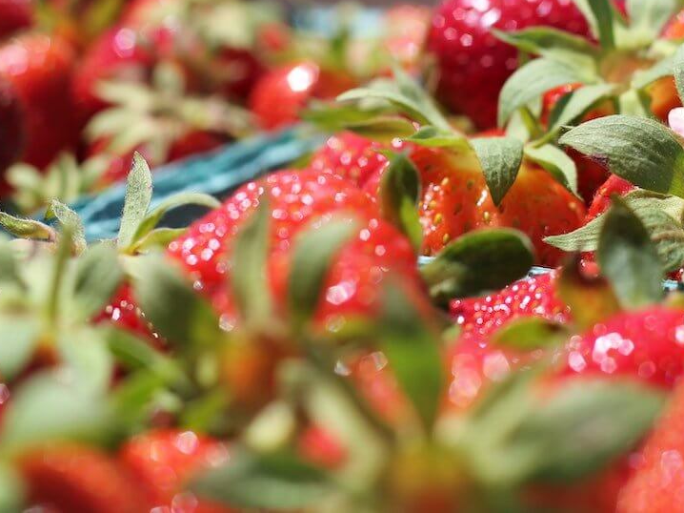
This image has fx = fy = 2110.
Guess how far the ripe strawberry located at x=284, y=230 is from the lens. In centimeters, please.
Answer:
30.9 cm
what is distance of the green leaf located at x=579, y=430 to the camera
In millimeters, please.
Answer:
238 mm
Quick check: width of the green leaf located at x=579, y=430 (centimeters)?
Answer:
1.0 cm
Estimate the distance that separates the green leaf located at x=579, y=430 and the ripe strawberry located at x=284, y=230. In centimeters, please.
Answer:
8.2 cm
